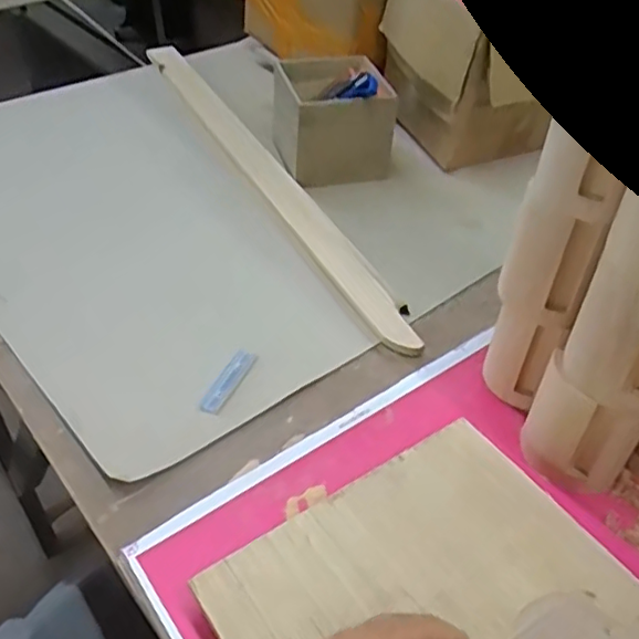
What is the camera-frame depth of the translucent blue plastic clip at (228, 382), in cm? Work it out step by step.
Edge pixels: (249, 352), (204, 412)
Actual span parallel to the image plane ≈ 6.8 cm
Apparent span = sqrt((249 - 204)^2 + (412 - 352)^2) = 75 px
Focal length ≈ 650 px
Depth = focal length * actual span / apparent span = 650 * 6.8 / 75 = 58.9 cm
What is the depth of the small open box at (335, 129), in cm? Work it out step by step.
Edge pixels: (335, 57), (334, 184)
Actual span parallel to the image plane ≈ 16.7 cm
Apparent span = sqrt((335 - 334)^2 + (184 - 57)^2) = 127 px
Depth = focal length * actual span / apparent span = 650 * 16.7 / 127 = 85.5 cm
